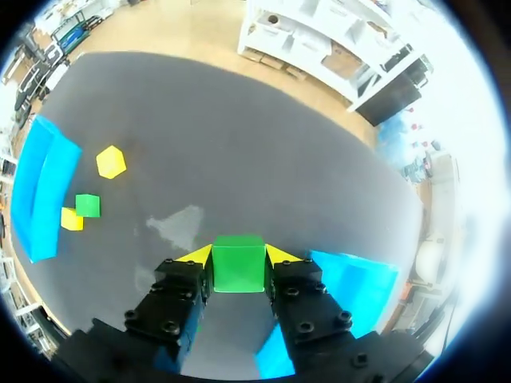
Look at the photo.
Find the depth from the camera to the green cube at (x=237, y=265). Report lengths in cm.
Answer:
10
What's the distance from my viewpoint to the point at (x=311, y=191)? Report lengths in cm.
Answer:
22
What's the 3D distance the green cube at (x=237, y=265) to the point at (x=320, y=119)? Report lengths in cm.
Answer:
25
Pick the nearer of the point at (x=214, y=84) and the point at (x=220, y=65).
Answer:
point at (x=214, y=84)
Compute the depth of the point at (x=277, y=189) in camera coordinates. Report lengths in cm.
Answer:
21
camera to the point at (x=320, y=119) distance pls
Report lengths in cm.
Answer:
24
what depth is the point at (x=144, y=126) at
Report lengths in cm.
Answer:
20
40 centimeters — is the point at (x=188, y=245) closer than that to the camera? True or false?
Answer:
true
